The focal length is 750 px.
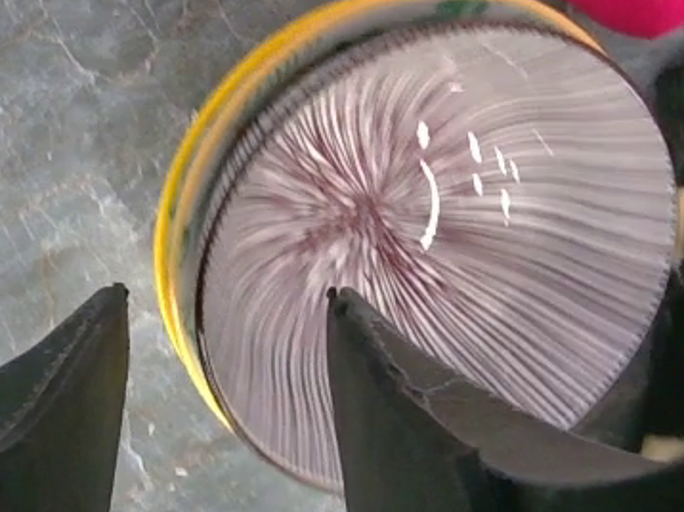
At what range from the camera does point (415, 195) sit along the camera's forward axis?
0.20 meters

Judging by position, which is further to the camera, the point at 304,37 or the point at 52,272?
the point at 52,272

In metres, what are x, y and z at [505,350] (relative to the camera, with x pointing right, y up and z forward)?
(0.043, -0.025, 0.209)

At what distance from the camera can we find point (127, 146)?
20.9 cm

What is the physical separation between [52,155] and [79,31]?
3.6 centimetres

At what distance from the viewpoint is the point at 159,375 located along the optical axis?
0.790 ft

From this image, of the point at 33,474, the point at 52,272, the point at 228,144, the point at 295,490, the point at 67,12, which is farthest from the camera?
the point at 295,490

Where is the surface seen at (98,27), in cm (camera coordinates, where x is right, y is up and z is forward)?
(-6.6, 6.2, 19.4)

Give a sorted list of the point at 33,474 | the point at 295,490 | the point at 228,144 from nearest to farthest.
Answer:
the point at 33,474
the point at 228,144
the point at 295,490

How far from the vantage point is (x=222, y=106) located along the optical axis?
0.511ft

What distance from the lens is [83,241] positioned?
0.704 ft

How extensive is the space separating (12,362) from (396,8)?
10.4 centimetres

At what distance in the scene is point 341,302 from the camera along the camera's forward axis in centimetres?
13.6

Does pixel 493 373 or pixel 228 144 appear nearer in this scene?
pixel 228 144

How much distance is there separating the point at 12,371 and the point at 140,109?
0.13 m

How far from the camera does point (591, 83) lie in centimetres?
17.0

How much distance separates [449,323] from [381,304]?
0.02m

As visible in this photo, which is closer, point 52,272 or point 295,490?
point 52,272

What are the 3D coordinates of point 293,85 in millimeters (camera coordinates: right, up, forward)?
(-10, 35, 150)

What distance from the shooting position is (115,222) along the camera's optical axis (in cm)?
21.6

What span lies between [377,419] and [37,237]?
143 millimetres

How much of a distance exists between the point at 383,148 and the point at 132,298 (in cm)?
9.2

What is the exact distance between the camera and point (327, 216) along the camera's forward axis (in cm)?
19.9
